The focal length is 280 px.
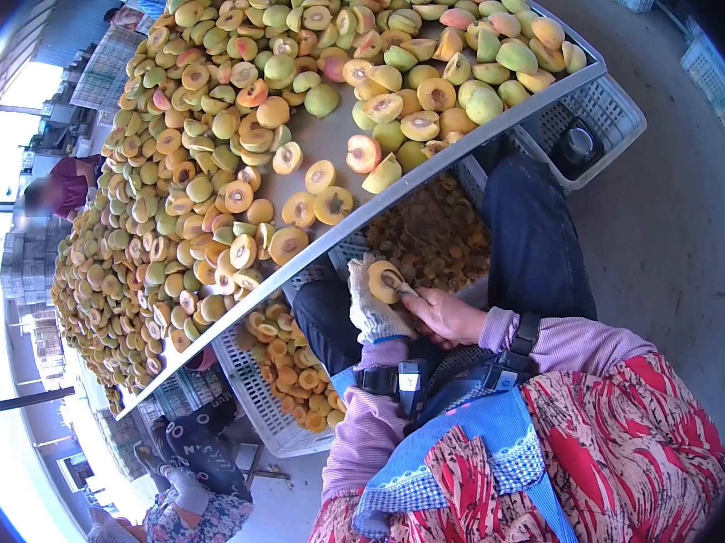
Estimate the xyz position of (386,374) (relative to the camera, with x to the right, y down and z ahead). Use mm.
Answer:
(31, 130, 335)

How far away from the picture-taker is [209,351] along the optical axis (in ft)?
2.615

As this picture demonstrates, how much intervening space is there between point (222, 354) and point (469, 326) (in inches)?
28.81

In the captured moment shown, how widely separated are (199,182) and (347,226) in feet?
1.191

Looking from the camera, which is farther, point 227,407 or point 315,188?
point 227,407

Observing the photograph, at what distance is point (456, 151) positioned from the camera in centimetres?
32.3

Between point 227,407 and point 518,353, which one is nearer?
point 518,353

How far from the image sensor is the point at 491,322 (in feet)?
0.960

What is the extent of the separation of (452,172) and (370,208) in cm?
47.9

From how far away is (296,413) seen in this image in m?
0.790

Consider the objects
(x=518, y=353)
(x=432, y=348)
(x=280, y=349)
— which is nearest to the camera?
(x=518, y=353)

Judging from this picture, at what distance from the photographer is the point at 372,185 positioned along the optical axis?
0.370m

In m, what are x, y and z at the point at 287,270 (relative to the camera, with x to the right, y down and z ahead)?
(-0.116, -0.001, 0.423)

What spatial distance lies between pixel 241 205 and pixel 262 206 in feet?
0.147

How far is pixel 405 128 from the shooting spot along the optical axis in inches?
14.55

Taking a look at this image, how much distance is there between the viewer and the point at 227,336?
79.4 centimetres

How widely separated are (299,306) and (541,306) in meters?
0.337

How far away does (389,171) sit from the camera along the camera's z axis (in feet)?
1.184

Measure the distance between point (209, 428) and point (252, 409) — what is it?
22.0 centimetres

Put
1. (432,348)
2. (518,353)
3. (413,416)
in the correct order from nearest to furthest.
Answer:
(518,353) < (413,416) < (432,348)

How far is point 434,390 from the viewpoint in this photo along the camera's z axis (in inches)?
13.83

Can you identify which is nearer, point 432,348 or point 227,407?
point 432,348

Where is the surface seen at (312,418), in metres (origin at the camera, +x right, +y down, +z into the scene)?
(-0.150, 0.443, 0.744)
